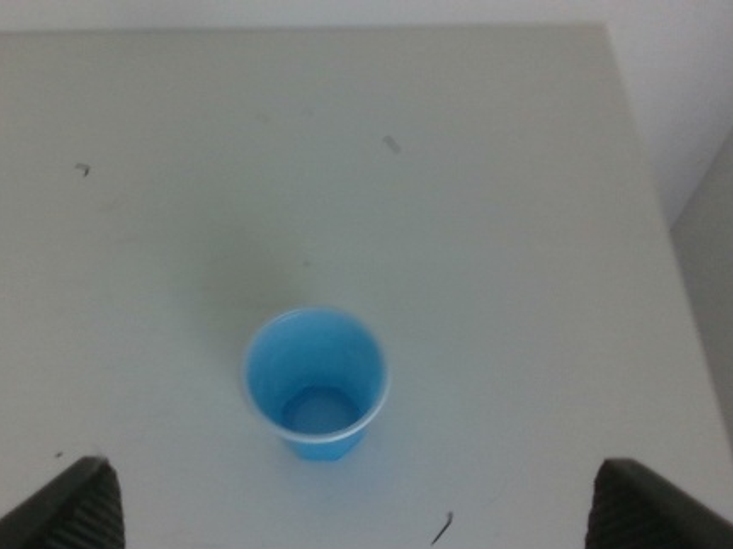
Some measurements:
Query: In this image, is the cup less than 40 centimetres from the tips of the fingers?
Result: yes
